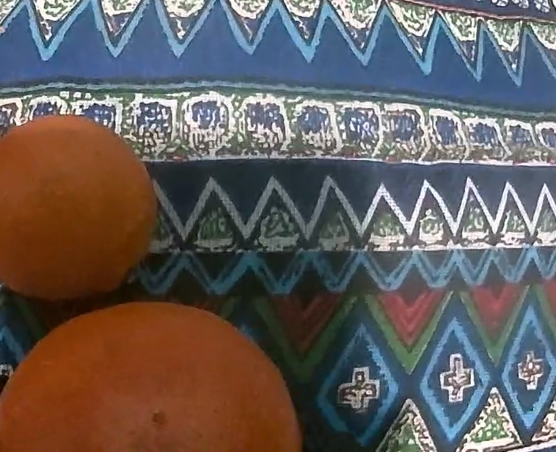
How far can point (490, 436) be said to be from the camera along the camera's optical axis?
0.134 m

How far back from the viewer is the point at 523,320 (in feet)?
0.481

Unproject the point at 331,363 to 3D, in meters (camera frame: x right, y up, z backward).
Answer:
(0.017, -0.040, -0.132)

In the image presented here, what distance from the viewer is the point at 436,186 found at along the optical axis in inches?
6.01

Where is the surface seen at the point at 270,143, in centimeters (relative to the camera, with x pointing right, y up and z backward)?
(-0.2, 2.7, -14.6)

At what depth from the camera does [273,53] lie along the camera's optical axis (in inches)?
6.18

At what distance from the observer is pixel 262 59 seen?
0.155 metres

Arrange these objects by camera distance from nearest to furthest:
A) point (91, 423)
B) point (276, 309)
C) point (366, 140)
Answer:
point (91, 423) < point (276, 309) < point (366, 140)

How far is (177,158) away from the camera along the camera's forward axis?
139 mm

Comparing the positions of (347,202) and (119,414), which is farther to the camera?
(347,202)

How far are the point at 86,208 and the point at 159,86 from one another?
0.222 feet

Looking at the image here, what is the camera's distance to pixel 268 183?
5.60 inches

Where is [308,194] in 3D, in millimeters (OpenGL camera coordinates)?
(10, 10, -144)

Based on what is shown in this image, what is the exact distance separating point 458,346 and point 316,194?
69mm

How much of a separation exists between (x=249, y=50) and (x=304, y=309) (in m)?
0.091

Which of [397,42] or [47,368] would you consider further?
[397,42]

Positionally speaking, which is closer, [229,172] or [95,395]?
[95,395]

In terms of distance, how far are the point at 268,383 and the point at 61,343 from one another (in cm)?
4.2

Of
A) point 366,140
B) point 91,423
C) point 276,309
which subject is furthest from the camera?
point 366,140

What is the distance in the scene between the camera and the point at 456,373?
5.45 inches

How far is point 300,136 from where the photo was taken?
14.9 cm

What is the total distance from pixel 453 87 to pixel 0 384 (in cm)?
18.5

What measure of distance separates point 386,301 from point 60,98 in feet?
0.410
